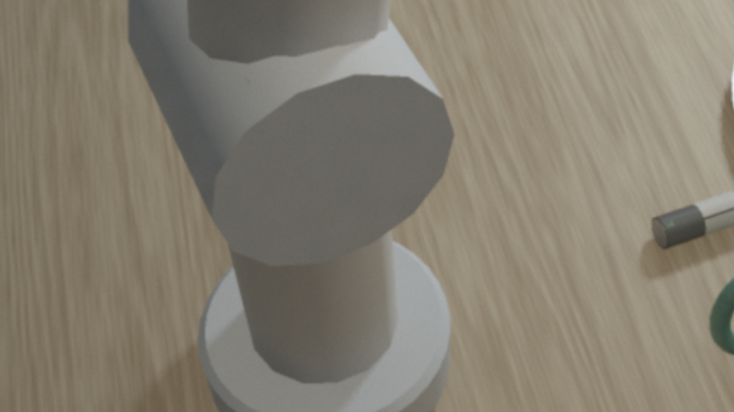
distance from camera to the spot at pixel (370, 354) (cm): 56
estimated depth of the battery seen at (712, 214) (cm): 63
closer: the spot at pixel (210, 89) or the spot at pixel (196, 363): spot at pixel (210, 89)
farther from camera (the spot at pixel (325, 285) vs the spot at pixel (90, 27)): spot at pixel (90, 27)
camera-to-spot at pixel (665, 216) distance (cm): 63
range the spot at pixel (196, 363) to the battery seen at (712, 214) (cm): 28
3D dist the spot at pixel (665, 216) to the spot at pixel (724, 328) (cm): 10
